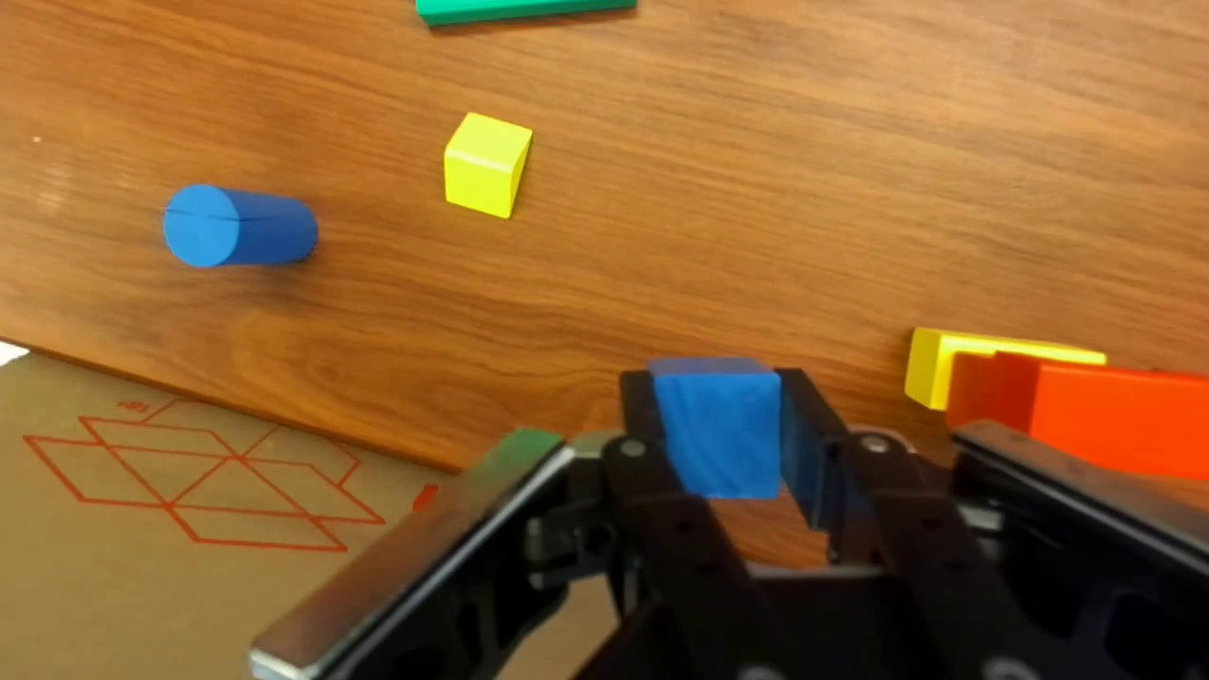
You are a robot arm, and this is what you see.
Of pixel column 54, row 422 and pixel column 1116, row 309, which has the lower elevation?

pixel column 1116, row 309

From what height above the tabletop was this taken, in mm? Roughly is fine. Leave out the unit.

301

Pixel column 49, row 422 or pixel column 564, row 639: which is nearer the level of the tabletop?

pixel column 49, row 422

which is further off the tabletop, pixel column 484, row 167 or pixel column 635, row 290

pixel column 484, row 167

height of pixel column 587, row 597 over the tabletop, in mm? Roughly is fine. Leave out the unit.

21

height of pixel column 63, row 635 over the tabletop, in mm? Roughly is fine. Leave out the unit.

110

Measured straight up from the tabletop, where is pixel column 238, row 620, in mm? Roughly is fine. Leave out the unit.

86

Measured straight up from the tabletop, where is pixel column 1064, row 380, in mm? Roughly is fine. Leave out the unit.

90

